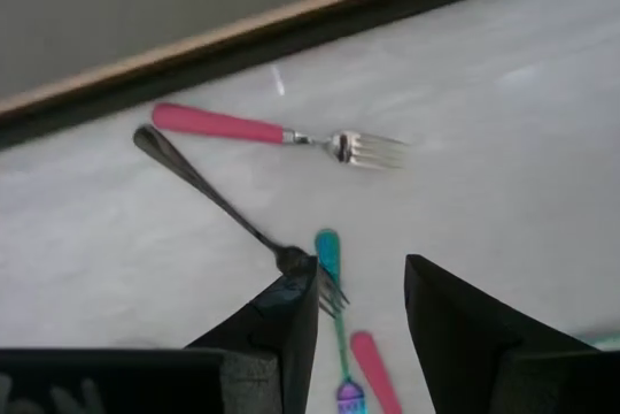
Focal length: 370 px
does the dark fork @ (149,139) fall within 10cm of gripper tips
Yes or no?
no

